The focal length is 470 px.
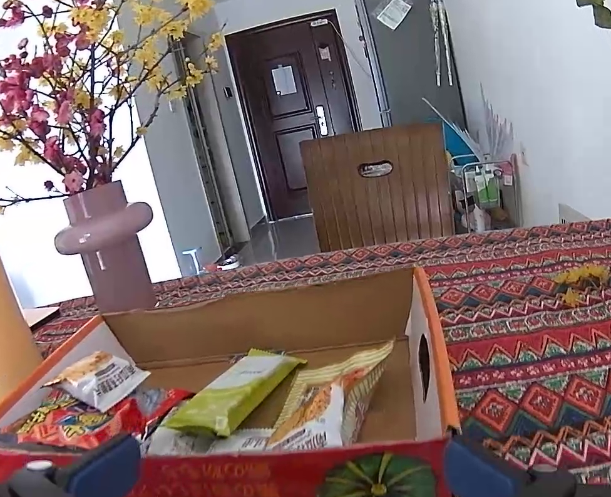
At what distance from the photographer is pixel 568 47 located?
111.4cm

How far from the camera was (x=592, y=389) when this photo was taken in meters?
0.282

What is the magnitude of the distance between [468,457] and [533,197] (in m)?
1.910

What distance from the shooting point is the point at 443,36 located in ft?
9.164

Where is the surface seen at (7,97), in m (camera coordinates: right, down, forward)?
(-0.347, -0.196, 0.452)

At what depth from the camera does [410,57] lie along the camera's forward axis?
9.485ft

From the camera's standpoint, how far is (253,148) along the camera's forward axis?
4.882 metres

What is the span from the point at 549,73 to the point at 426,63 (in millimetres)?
1695

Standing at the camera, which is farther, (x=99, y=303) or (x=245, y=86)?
(x=245, y=86)

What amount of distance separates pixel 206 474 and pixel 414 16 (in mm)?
3182

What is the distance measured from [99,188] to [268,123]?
4.413 meters

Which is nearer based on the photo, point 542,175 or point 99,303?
point 99,303

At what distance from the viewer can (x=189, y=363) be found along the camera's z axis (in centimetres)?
45.4

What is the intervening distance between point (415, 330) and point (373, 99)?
448.2 cm

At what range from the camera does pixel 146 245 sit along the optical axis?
2997mm

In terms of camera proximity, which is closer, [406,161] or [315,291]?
[315,291]

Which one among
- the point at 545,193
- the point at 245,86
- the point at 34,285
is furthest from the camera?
the point at 245,86

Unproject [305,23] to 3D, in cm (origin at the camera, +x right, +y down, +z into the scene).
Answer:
(0.9, -234.8, 443.7)

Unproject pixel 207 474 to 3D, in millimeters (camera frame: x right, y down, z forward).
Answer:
(-49, 110, 207)

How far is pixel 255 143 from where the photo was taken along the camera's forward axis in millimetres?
4874

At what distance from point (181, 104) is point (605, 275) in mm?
3541

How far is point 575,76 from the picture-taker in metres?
1.127

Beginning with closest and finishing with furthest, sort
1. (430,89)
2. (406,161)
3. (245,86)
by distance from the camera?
1. (406,161)
2. (430,89)
3. (245,86)
